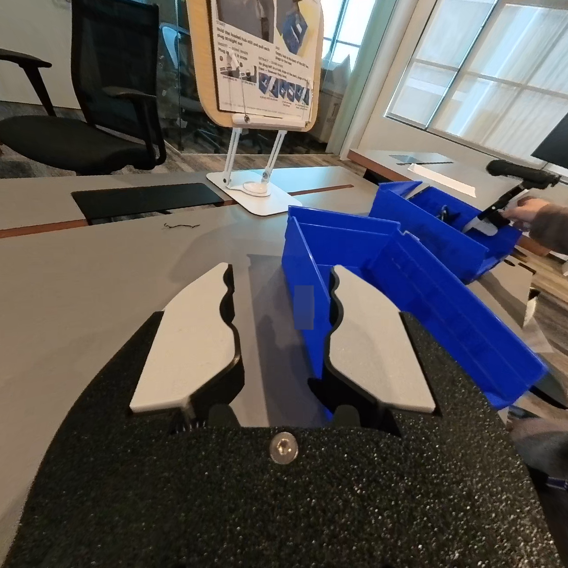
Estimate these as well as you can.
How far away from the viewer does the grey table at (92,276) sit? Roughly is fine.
30 cm.
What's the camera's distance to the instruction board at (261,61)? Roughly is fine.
44 cm.
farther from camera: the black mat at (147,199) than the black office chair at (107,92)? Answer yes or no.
No.
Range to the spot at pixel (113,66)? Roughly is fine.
119 cm.
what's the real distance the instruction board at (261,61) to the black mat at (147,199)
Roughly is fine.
33 cm.
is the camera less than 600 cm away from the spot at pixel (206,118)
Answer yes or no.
Yes.
